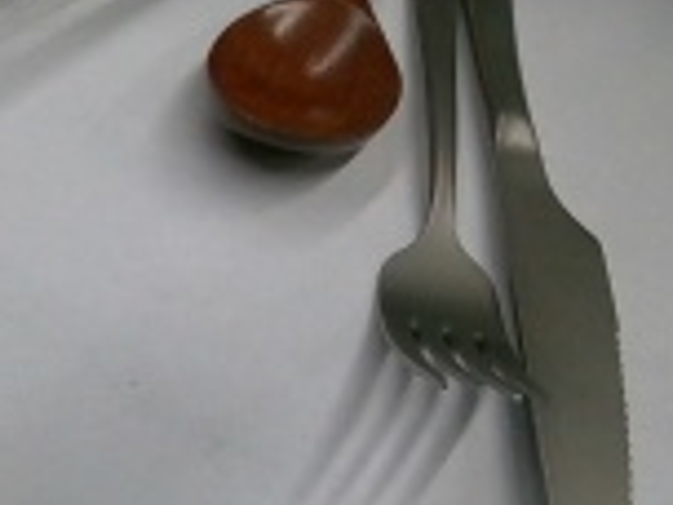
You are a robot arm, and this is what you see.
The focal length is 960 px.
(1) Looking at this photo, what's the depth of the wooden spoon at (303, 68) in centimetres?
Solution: 20.3
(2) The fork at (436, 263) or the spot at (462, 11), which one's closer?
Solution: fork at (436, 263)
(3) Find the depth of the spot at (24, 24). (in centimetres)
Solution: 22.4
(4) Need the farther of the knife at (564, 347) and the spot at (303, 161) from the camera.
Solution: spot at (303, 161)
